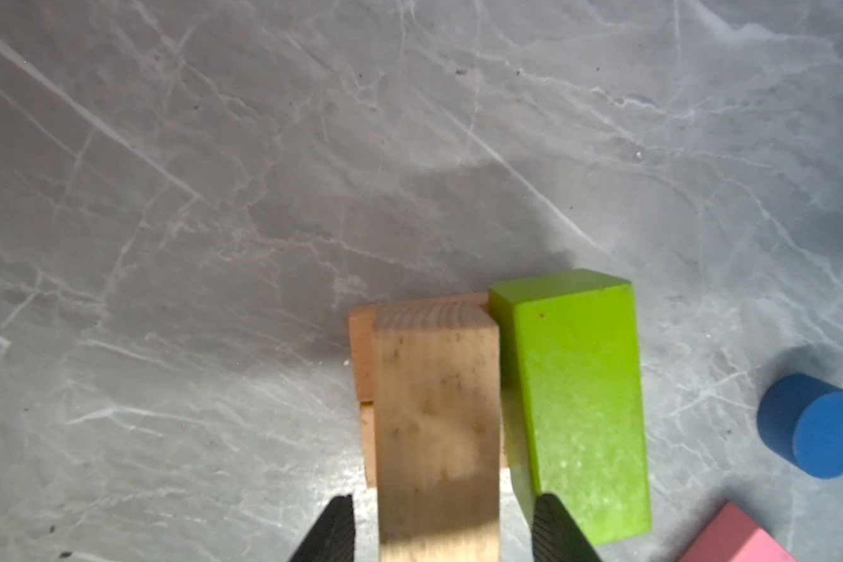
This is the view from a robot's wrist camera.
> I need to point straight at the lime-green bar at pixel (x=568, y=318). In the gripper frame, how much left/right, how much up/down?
1.2in to the right, 1.4in up.
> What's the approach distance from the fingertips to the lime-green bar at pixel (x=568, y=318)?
0.9in.
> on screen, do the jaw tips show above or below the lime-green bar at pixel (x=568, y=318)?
Below.
